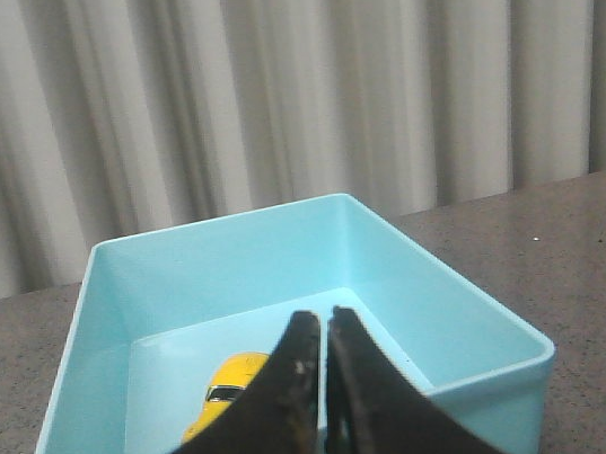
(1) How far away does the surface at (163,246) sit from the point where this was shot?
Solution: 49.3 cm
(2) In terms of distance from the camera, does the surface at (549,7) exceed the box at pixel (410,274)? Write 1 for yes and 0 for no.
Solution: 1
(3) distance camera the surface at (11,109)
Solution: 62.4 cm
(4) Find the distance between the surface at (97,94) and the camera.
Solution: 65.2 cm
